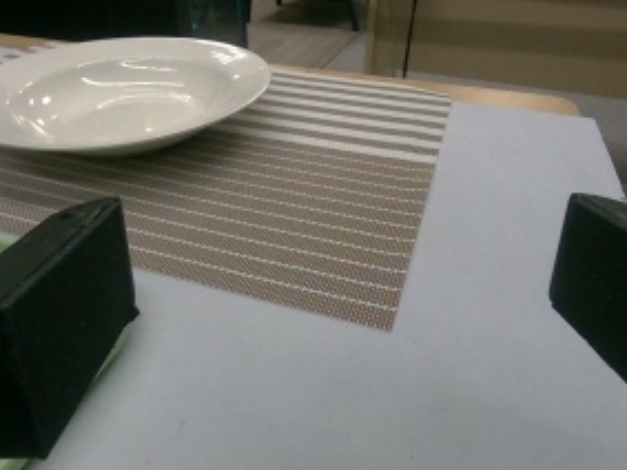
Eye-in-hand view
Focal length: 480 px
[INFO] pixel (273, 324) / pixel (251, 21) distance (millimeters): 3637
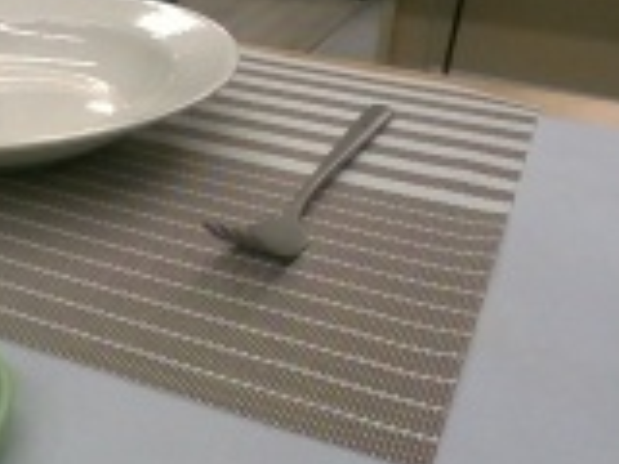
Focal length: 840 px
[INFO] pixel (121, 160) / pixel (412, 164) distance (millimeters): 127
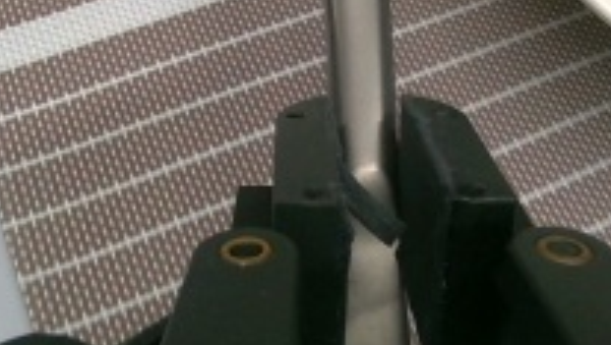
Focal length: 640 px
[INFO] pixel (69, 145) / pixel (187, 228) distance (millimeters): 34
